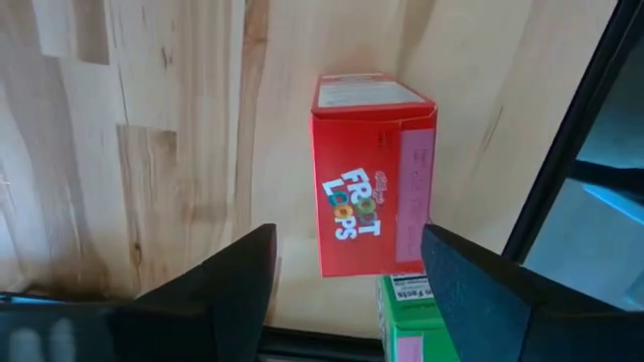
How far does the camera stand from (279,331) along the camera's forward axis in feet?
1.02

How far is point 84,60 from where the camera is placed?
21.6cm

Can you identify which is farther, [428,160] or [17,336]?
[428,160]

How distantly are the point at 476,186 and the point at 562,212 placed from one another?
0.08 m

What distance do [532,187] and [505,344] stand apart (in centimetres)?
22.7

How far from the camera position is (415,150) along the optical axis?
114 mm

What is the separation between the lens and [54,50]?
0.21 m

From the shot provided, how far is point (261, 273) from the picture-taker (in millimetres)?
85

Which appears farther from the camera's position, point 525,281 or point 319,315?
point 319,315

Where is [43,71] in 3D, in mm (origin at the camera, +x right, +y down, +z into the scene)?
(-191, -77, 219)

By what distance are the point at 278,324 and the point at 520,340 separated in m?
0.28

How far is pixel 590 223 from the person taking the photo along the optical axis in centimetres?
26.5

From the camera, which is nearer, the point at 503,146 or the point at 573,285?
the point at 503,146

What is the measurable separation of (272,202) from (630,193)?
0.28 metres

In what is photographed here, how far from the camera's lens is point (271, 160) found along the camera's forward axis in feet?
0.80

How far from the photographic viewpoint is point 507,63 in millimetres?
216

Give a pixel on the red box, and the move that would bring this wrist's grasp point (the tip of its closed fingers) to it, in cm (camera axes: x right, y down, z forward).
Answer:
(359,191), offset (0.3, -1.6, 1.0)

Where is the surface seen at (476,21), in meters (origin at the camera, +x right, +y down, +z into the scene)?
(0.097, -0.103, 0.205)
